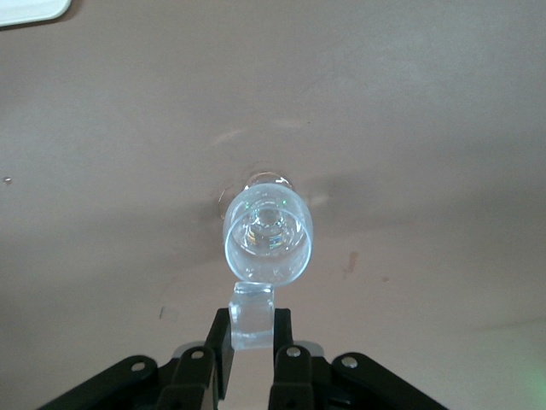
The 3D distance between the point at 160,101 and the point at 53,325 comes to 352 millimetres.
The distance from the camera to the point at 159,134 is 411 millimetres.
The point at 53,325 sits 465 millimetres from the camera.
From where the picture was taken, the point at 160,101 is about 403 millimetres away.
